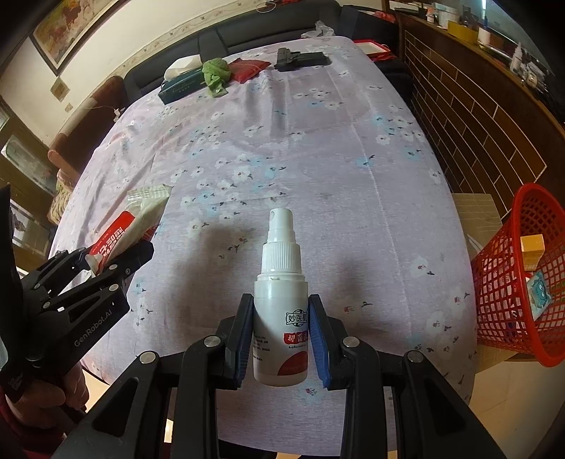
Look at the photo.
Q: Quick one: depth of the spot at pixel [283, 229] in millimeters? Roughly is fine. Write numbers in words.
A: One hundred twelve millimetres.
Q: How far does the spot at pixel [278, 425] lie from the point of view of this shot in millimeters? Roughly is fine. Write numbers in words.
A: One hundred twenty-nine millimetres.
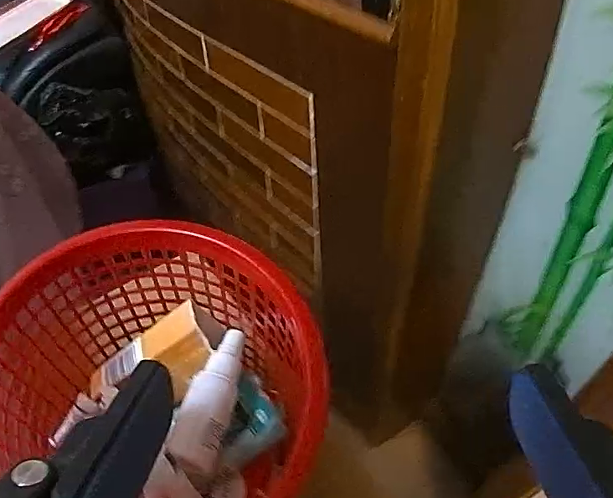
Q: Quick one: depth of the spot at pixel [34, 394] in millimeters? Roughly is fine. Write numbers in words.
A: Two hundred eighty-one millimetres.
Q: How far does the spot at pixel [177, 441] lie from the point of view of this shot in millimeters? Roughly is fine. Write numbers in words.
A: Two hundred fifty-nine millimetres.
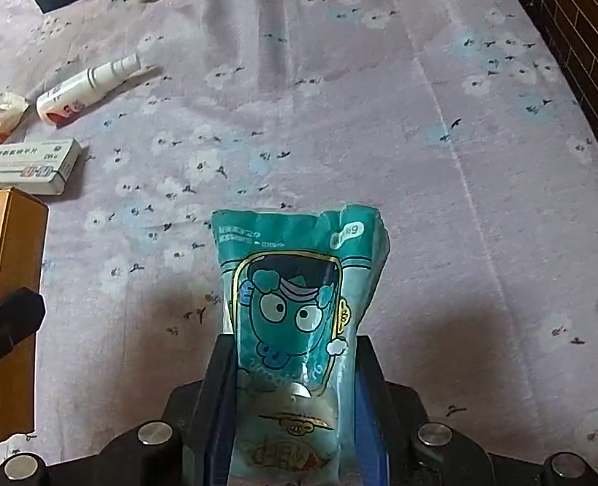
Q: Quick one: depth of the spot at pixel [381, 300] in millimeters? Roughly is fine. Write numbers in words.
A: Two hundred millimetres.
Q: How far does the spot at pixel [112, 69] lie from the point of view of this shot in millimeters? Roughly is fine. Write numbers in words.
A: Three hundred eleven millimetres.
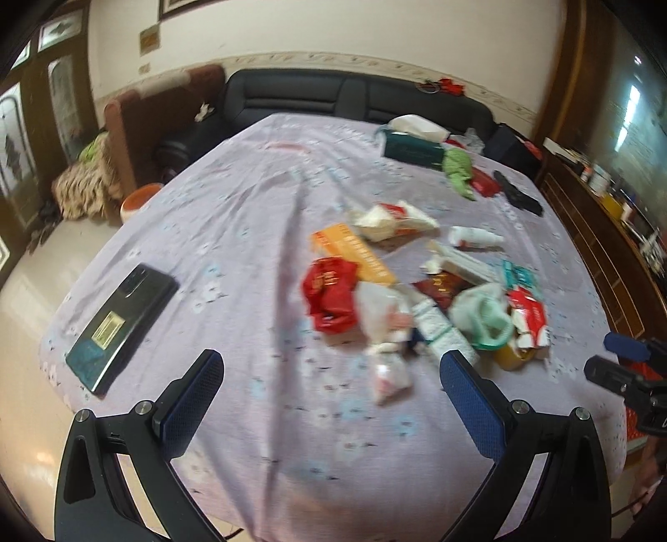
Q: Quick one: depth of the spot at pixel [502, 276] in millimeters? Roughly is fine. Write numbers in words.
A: Three hundred six millimetres.
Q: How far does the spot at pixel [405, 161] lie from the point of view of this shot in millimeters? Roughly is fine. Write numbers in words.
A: Four hundred ninety millimetres.
